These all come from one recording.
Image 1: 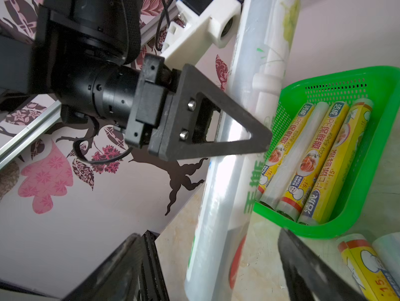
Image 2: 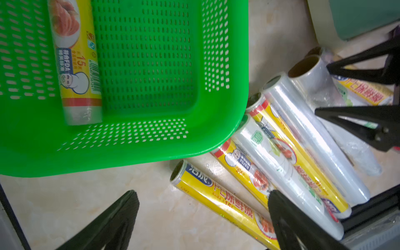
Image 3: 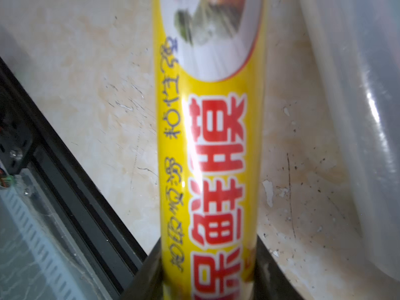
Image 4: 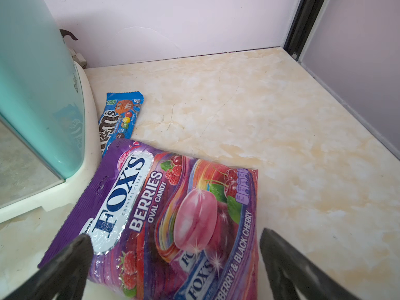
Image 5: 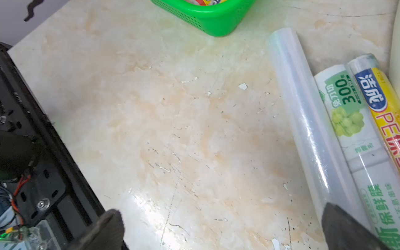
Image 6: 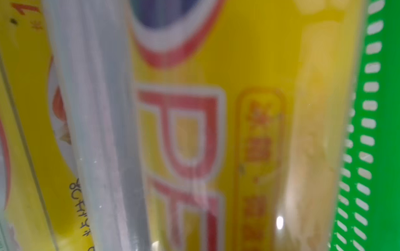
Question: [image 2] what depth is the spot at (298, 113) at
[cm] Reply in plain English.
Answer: It's about 22.9 centimeters away.

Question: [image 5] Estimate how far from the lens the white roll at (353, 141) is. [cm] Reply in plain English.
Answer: That's 22.3 centimeters.

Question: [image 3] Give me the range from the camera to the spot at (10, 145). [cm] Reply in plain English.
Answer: The depth is 24.8 centimeters.

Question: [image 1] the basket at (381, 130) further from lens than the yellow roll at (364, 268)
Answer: yes

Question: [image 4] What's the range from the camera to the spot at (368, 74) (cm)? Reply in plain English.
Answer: That's 31.4 centimeters.

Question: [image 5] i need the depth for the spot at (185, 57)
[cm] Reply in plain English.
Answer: Maybe 35.9 centimeters.

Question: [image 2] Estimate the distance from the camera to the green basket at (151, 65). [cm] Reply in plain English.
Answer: Estimated at 21.5 centimeters.

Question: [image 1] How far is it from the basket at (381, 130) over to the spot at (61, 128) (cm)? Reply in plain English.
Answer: ~68.7 centimeters

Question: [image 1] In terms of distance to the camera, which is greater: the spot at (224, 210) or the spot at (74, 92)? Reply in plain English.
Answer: Looks like the spot at (74, 92).

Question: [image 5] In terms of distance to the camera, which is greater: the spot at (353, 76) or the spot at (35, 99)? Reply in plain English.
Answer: The spot at (35, 99) is further.

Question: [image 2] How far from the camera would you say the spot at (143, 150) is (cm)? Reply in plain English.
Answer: Maybe 13.9 centimeters.

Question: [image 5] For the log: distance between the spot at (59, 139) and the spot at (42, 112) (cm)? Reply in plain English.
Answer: I'd say 7.6 centimeters.

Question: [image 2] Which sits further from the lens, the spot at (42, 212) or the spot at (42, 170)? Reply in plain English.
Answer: The spot at (42, 212) is farther.

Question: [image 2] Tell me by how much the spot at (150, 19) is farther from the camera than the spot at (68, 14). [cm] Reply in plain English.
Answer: Approximately 5.2 centimeters.

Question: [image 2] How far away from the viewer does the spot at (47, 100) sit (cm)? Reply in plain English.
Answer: I'd say 16.8 centimeters.

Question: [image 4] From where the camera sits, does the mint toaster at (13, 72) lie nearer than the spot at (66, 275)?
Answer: no

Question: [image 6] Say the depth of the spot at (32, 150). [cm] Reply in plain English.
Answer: Its depth is about 9.4 centimeters.

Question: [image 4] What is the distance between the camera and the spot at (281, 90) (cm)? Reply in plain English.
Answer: 30.3 centimeters, roughly.

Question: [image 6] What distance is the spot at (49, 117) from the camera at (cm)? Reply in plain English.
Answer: Estimated at 9.5 centimeters.

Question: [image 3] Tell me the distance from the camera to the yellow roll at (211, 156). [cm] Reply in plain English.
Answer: Estimated at 5.3 centimeters.

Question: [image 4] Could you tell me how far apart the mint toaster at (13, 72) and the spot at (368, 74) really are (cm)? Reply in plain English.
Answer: Somewhere around 44.5 centimeters.

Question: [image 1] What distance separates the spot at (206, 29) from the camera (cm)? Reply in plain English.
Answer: Roughly 14.5 centimeters.

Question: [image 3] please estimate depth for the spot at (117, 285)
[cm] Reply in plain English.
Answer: Roughly 19.5 centimeters.

